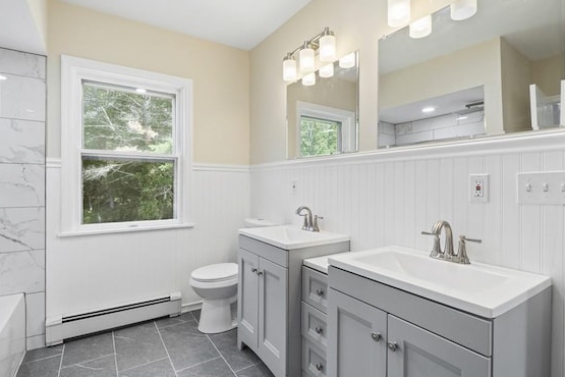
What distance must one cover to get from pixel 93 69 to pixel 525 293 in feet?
9.72

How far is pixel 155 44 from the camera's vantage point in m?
2.63

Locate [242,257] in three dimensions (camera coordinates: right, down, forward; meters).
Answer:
(-0.28, 0.48, 2.09)

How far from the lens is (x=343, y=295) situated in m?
1.28

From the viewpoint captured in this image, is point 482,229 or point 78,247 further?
point 78,247

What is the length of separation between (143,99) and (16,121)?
916mm

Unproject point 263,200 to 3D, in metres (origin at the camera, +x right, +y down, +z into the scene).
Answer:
(-0.19, 0.11, 2.87)

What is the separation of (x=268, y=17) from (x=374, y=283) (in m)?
2.28

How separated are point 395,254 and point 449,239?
0.26 meters

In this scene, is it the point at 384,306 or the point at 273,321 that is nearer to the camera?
the point at 384,306

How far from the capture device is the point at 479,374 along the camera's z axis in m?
0.84

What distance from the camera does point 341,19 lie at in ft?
6.54

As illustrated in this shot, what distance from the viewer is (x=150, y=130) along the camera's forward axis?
2717 millimetres

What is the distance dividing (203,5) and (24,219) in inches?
80.7

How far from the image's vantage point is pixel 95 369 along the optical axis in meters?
1.89

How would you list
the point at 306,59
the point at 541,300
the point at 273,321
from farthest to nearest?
the point at 306,59
the point at 273,321
the point at 541,300

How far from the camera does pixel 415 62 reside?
156 cm

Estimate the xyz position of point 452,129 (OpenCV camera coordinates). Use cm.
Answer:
(79, -27, 141)

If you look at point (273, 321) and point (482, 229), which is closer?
point (482, 229)

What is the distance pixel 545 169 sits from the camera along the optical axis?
1117mm

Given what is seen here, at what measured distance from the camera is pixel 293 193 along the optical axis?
242 cm

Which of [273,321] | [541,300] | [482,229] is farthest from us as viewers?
[273,321]

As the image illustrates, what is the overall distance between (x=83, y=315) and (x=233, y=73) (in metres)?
2.47
